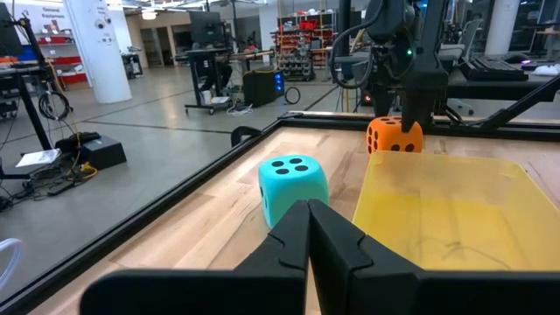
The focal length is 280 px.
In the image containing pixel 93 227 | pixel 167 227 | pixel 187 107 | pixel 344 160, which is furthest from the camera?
pixel 187 107

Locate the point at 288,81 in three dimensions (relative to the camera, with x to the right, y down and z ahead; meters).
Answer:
(0.117, -1.591, 5.747)

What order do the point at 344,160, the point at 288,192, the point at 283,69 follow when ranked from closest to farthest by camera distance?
the point at 288,192, the point at 344,160, the point at 283,69

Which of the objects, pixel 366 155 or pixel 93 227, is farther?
pixel 93 227

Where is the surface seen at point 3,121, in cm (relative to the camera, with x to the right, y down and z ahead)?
(-458.9, -64.2, 461.0)

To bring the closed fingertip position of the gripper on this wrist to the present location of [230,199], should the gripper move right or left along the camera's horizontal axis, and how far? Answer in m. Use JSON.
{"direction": "left", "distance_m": 0.095}

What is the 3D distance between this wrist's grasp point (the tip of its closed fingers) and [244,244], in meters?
0.272

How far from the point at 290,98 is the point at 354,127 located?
4377 millimetres

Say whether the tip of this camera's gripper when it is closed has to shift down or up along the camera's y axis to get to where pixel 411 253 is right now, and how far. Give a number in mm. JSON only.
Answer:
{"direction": "down", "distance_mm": 87}

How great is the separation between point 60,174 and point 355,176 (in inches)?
132.44

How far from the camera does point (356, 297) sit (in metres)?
0.057

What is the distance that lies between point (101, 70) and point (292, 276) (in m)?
5.701

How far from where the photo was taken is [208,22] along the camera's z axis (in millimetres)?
4134

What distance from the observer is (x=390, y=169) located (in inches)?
17.35

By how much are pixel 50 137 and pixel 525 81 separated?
461.2 centimetres

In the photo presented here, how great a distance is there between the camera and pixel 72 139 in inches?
121.30

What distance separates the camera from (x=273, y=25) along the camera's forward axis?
5.443 m

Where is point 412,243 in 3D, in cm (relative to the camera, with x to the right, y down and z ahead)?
(15.6, 10.0, 33.7)

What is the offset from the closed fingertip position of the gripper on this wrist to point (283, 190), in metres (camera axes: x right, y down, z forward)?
(-0.008, 0.017, 0.236)

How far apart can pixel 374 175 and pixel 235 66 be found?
581.4 centimetres

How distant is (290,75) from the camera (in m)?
5.617

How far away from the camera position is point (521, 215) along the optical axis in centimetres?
33.0

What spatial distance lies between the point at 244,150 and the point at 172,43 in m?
6.336

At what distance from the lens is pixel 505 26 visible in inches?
163.94

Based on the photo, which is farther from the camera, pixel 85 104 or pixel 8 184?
pixel 85 104

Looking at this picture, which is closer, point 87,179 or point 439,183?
point 439,183

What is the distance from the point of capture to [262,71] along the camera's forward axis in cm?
477.6
